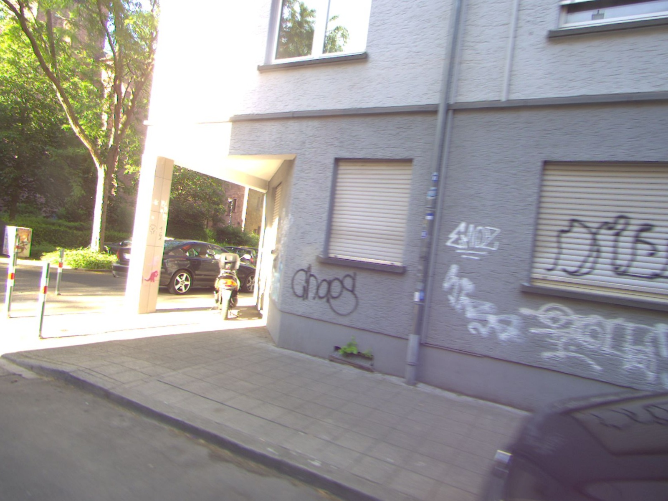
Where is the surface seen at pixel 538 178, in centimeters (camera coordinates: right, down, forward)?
(230, -78, 452)

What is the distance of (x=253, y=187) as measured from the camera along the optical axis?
33.2 ft

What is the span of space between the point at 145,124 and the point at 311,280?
4.60 meters

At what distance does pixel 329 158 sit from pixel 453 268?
2.32 m

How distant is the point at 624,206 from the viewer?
4159 mm

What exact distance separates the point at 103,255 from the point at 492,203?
16825mm

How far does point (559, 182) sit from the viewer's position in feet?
14.7

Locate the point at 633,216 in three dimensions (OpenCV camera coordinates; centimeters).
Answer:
(314, -35, 413)

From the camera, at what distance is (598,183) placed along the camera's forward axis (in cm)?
431

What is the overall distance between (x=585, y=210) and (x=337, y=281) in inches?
123

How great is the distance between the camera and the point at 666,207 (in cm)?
399

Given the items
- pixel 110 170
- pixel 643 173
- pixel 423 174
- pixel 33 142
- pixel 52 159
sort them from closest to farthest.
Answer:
pixel 643 173
pixel 423 174
pixel 110 170
pixel 33 142
pixel 52 159

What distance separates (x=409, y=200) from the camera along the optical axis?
17.6 feet

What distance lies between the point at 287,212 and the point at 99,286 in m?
7.48

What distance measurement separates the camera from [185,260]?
11.1 meters

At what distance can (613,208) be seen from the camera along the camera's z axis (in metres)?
4.22

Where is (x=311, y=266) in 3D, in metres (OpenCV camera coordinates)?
(-0.32, 0.22, 5.90)

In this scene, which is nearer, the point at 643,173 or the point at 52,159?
the point at 643,173

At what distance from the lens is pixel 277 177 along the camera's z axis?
8683 millimetres

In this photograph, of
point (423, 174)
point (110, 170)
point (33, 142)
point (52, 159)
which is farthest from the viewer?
point (52, 159)

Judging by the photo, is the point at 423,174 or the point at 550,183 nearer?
the point at 550,183

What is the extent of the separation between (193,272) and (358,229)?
6.93 meters

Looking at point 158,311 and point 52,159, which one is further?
point 52,159
